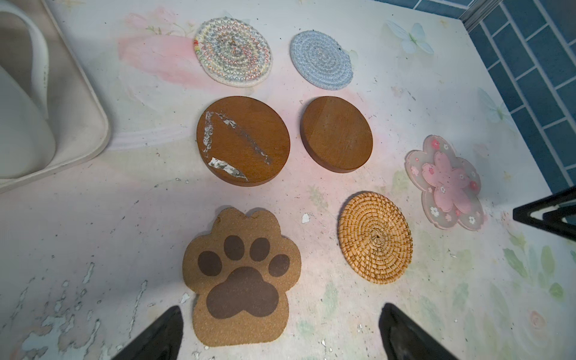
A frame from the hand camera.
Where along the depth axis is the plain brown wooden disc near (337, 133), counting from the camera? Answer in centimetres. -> Around 27.9 cm
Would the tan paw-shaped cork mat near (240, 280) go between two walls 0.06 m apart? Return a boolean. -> False
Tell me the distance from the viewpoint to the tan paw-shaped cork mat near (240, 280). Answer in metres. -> Around 0.199 m
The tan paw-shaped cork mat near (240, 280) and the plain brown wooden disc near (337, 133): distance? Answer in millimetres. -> Around 212 mm
